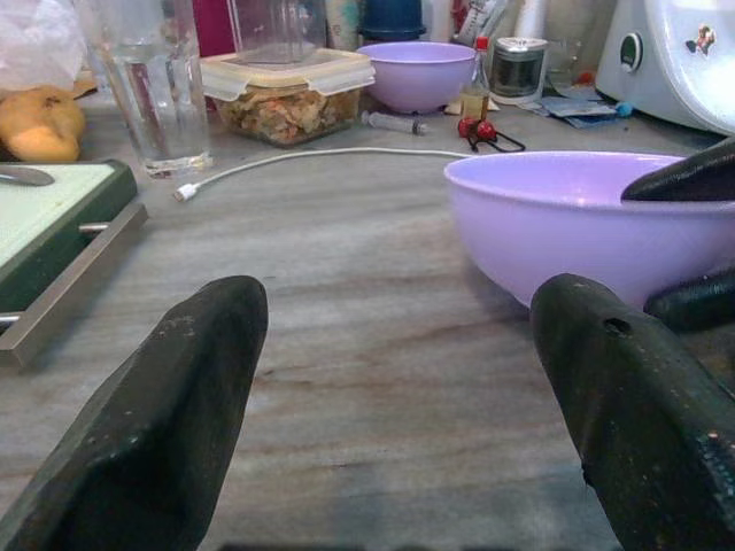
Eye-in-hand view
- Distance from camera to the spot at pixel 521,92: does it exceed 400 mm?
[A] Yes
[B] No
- [A]
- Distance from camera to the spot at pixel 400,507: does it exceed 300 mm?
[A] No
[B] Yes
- [A]
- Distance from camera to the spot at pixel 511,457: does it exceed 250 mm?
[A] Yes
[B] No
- [B]
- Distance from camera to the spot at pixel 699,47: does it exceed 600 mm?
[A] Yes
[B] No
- [B]
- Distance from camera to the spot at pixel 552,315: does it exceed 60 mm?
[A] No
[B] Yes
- [B]
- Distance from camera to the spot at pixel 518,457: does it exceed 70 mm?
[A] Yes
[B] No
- [A]
